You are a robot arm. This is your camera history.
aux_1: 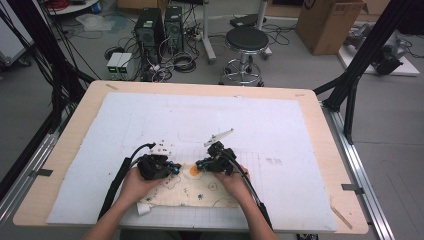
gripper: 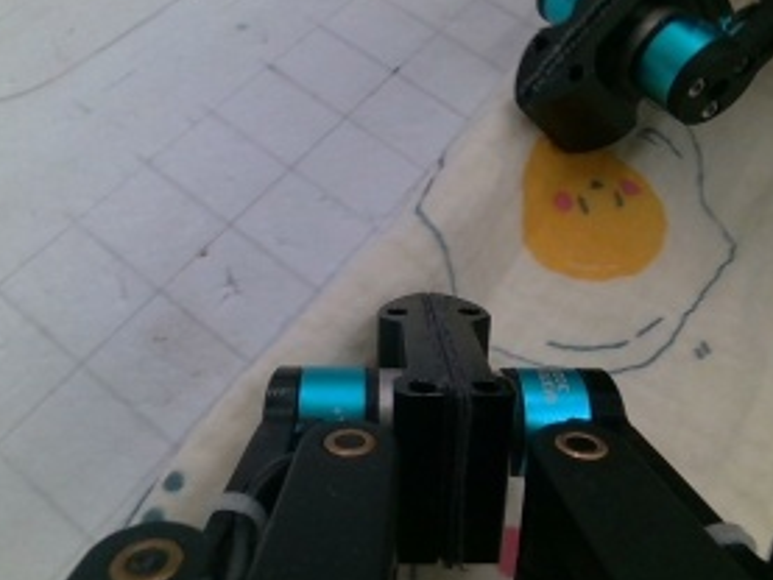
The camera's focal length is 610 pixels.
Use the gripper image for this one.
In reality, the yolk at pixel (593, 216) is 3.2 cm wide.
